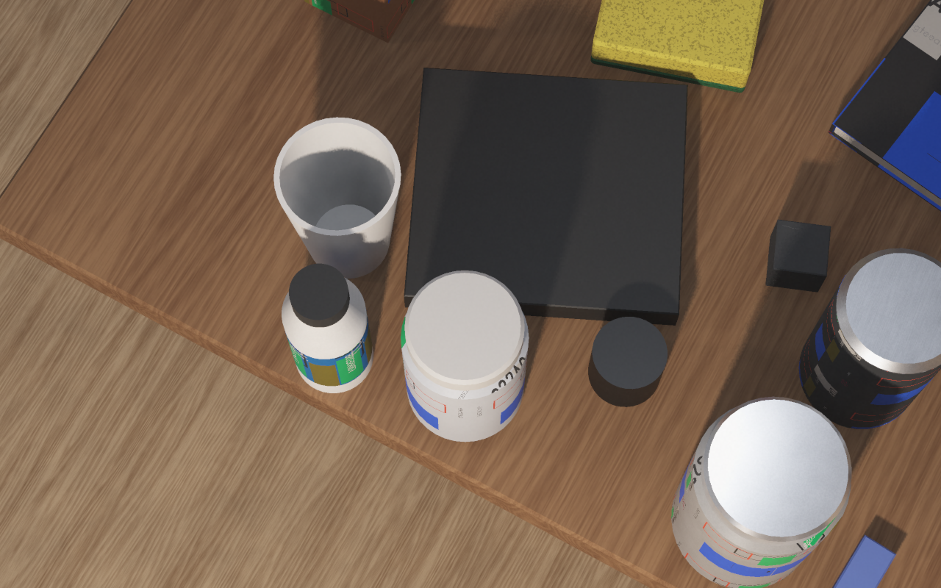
- Tell me how far it is between the cup at column 340, row 192 and the can at column 875, row 340. (in inches) Reply in plain English.
- Approximately 12.4 inches.
- Would you say point column 139, row 25 or the jar at column 464, row 355 is farther from the camera? Reply in plain English.
- That's point column 139, row 25.
- How much greater is the camera distance to point column 140, row 128 than to the can at column 875, row 340 (inches)? Reply in plain English.
- By about 6.6 inches.
- Let me know how far beyond point column 457, row 92 point column 381, row 557 sits along the viewing direction. (in inches) Reply in plain English.
- The gap is 23.6 inches.
- Of the two, point column 65, row 365 and point column 500, row 337, which is closest to the camera? Reply in plain English.
- Point column 500, row 337 is nearer.
- Find the depth of the cup at column 340, row 192. (in inches) Reply in plain English.
- Depth: 42.0 inches.
- Compute the depth of point column 625, row 198 in camera coordinates. (in inches) Reply in plain English.
- Around 41.8 inches.
